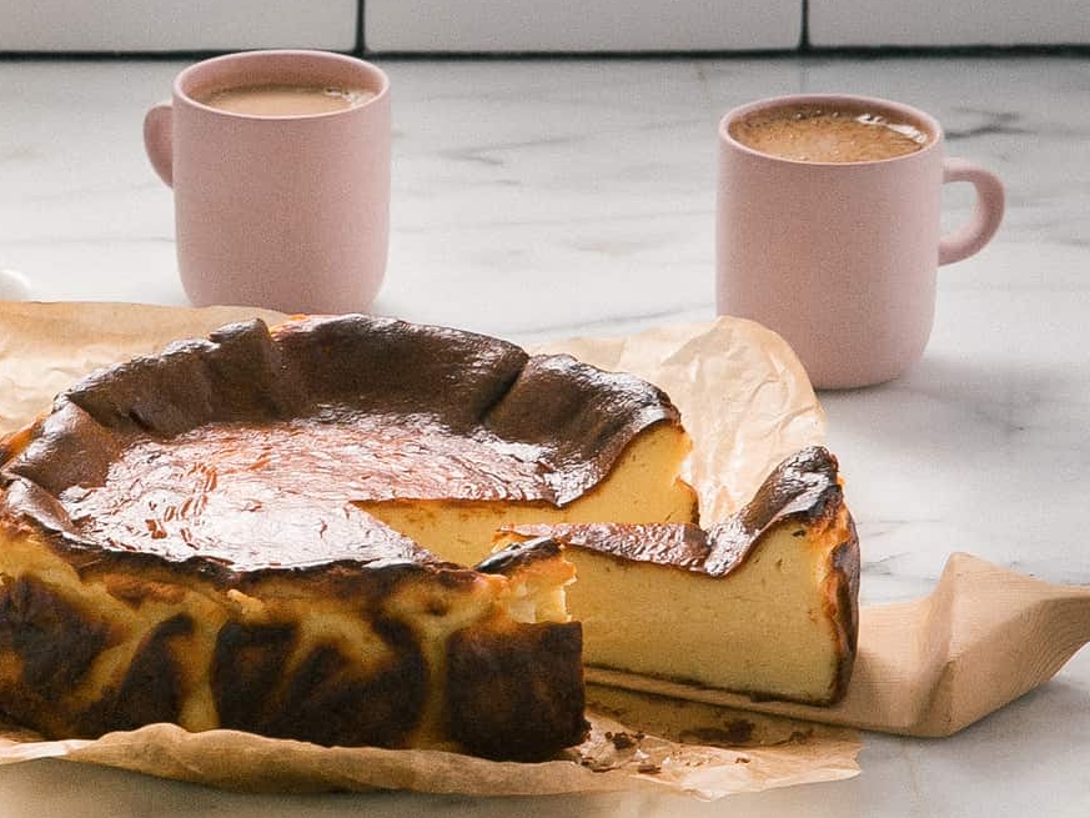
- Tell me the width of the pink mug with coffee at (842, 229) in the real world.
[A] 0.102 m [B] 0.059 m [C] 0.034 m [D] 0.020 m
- [A] 0.102 m
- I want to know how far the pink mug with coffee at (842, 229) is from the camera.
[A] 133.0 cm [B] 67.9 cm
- [A] 133.0 cm
